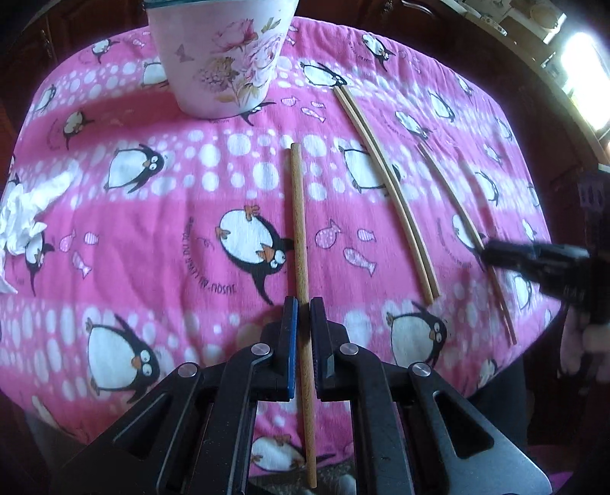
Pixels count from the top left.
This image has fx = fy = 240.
Q1. How far do you reckon the floral utensil cup near (221, 57) is from the round wooden chopstick near (299, 228) in mm? Just the number.
A1. 131

Q2. How far off is the round wooden chopstick near (299, 228) from whoever took this picture in mm? Just the number.
A2. 146

Q3. How far is the pink penguin cloth near (153, 213) from me, looking through this camera in mm? Just the number.
A3. 129

Q4. What's the as-the-crow-flies distance from the spot at (124, 139) to the pink penguin cloth near (153, 213) in mm? Just the number.
A4. 92

Q5. Identify whichever of the spot at (254, 446) and the spot at (186, 164) lies farther from the camera.
A5. spot at (186, 164)

Q6. I'm checking: the floral utensil cup near (221, 57) further than 70 millimeters from the camera?
A6. yes

Q7. the depth at the spot at (307, 240) in mm? Just the number.
A7. 146

Q8. For the log: distance between the spot at (254, 446) and the spot at (347, 116) in mm? Just the number.
A8. 275

